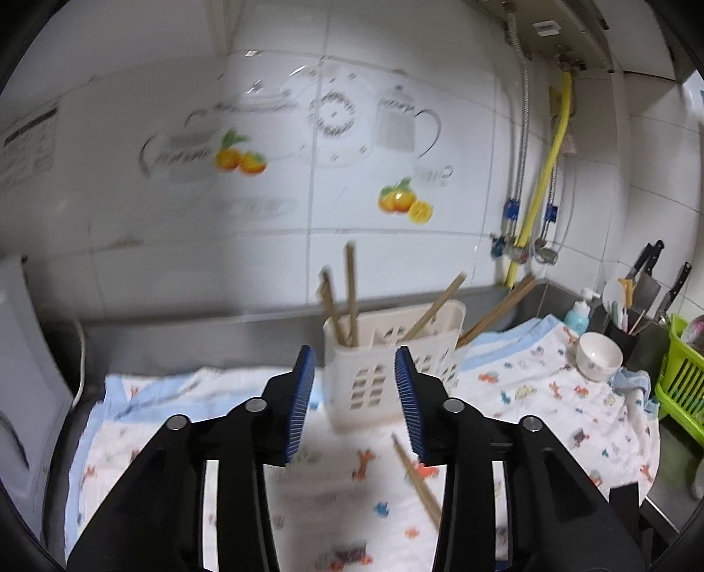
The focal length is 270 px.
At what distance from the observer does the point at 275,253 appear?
0.35 metres

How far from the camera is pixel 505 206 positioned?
0.47 meters

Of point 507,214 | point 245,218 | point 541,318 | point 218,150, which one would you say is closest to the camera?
point 218,150

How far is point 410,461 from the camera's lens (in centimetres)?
27.2

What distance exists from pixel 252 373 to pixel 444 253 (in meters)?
0.37

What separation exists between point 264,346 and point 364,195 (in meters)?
0.26

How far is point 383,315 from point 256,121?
0.955 feet

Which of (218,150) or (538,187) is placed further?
(538,187)

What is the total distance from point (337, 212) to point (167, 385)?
351 millimetres

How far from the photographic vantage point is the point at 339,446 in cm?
29.1

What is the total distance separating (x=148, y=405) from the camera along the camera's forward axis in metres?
0.28

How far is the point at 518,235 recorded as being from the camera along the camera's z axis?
52.2 centimetres

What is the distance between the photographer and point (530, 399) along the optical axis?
36.0cm

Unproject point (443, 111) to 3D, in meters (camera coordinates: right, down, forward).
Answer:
(0.142, -0.278, 0.353)

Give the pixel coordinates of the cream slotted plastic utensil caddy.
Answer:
[390,365]

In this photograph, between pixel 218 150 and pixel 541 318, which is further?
pixel 541 318

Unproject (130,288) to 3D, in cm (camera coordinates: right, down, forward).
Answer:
(-31.5, 0.5, 28.5)

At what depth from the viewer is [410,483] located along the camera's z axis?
0.24 m
